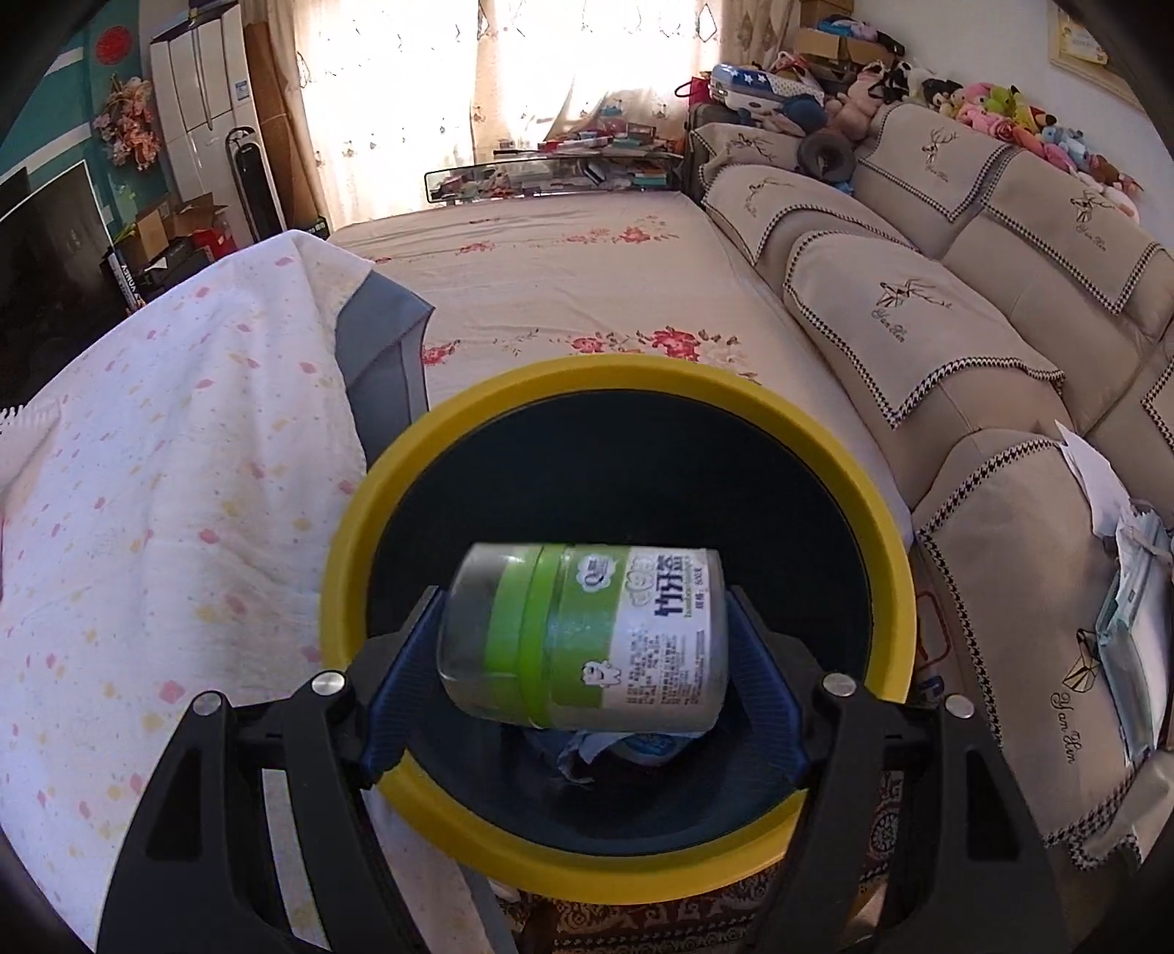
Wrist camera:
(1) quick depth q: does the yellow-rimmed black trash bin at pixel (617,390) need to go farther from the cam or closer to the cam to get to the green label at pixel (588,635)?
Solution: closer
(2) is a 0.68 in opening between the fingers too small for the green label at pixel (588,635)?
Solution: Yep.
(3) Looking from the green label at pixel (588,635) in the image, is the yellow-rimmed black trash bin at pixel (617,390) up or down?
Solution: up
